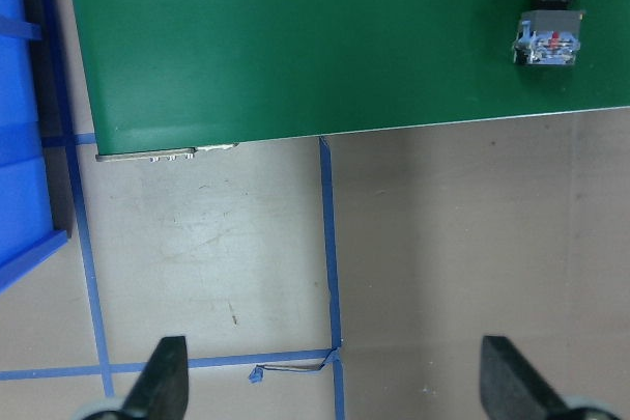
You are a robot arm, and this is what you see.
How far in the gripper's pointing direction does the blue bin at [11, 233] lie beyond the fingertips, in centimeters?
~23.0cm
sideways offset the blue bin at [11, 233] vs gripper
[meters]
left: 0.251m
